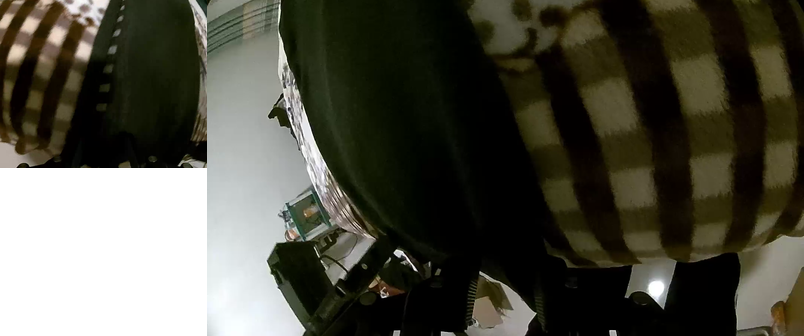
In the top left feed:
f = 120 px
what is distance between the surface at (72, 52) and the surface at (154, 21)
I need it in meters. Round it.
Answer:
0.13
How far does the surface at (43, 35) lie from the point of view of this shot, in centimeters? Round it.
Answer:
9
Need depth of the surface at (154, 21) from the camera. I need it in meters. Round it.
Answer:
0.15
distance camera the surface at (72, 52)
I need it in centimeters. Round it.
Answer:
11
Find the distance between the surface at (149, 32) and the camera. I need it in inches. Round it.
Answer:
6
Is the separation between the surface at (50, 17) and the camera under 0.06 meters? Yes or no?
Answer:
No
